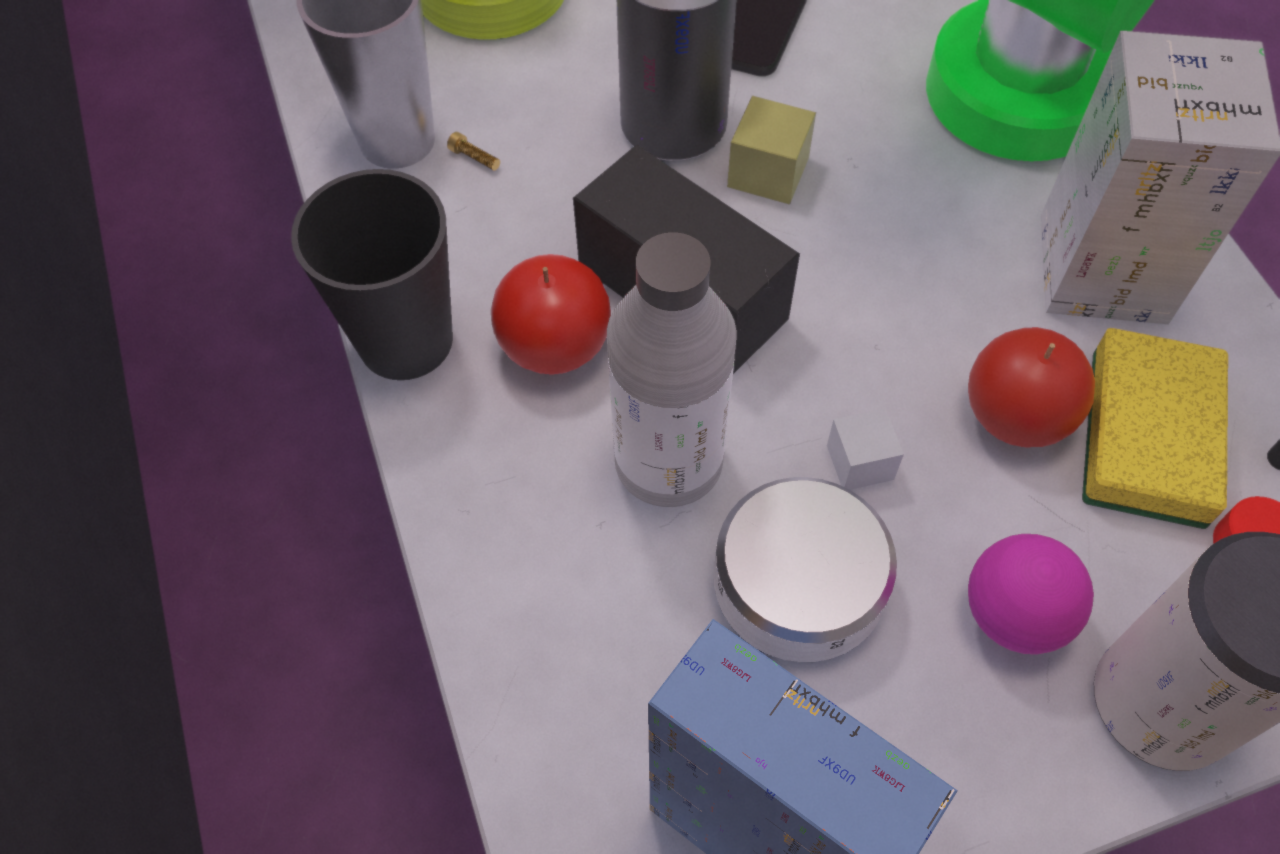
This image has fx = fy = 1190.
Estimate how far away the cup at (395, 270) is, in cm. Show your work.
True span ≈ 10.9 cm
Opposite edges: (336, 178), (448, 353)
Apparent span = √((448 − 336)² + (353 − 178)²) = 208 px
Depth = focal length × true span ÷ apparent span = 1190 × 10.9 ÷ 208 = 62.4 cm
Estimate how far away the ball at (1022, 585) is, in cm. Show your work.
True span ≈ 5.4 cm
Opposite edges: (986, 549), (1074, 637)
Apparent span = √((1074 − 986)² + (637 − 549)²) = 124 px
Depth = focal length × true span ÷ apparent span = 1190 × 5.4 ÷ 124 = 51.8 cm
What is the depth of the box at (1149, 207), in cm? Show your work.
True span ≈ 15.3 cm
Opposite edges: (1102, 317), (1223, 39)
Apparent span = √((1223 − 1102)² + (317 − 39)²) = 303 px
Depth = focal length × true span ÷ apparent span = 1190 × 15.3 ÷ 303 = 60.1 cm
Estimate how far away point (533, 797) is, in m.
0.536
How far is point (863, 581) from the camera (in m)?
0.548
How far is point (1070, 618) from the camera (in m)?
0.527
